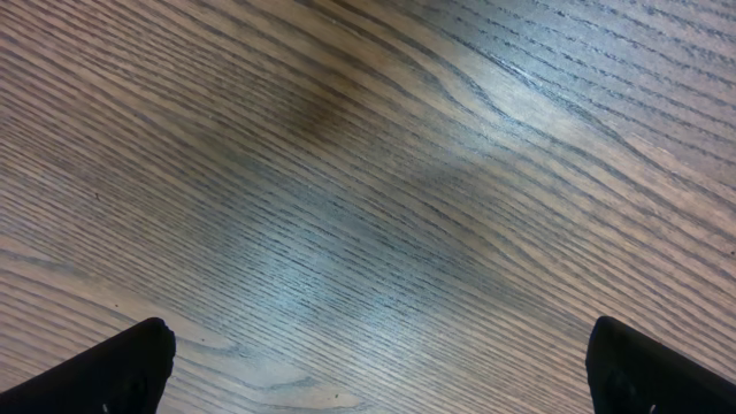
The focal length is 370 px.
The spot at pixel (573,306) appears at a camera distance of 16.0 cm.
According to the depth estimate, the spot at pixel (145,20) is 13.7 cm from the camera.
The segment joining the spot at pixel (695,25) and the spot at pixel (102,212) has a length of 23.8 cm.
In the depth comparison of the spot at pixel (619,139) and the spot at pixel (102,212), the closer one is the spot at pixel (619,139).
